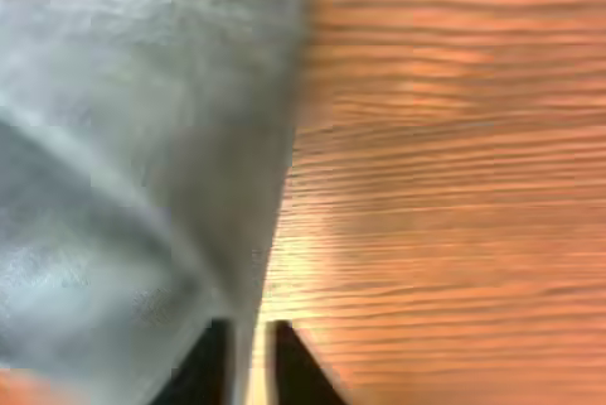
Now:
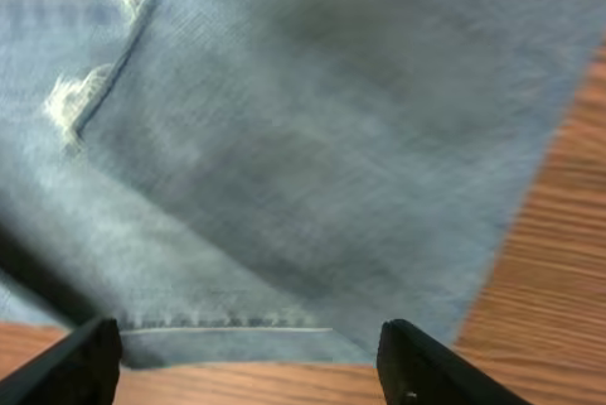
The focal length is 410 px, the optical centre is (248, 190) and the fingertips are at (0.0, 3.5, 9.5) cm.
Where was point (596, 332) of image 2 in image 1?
[450, 253]
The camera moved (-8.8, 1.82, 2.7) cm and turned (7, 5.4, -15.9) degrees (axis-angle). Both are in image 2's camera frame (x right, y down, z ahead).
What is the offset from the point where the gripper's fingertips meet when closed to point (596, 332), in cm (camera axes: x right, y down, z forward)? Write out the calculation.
In image 1: (450, 253)
Lens distortion: small
With the camera's turn undone = (450, 253) rotated by (-7, -5.4, 15.9) degrees = (379, 350)
Parallax in x = 379 - 596 = -217 px
Pixels from centre = 379 - 248 = 131 px
Depth = (focal length * move right - pixels from centre * move ahead) / parallax = (410 * (-8.8) - 131 * 2.7) / (-217) = (-3608 - 353.7) / (-217) = -3961.7 / (-217) = 18.3 cm
Right of the camera ≈ 15.8 cm
Down from the camera ≈ 6.4 cm
From the fingertips = (right, down, depth) - fingertips = (15.8, 6.4, 18.3) - (0.0, 3.5, 9.5) = (15.8, 2.9, 8.8) cm
Is that point where the fingertips would close? no
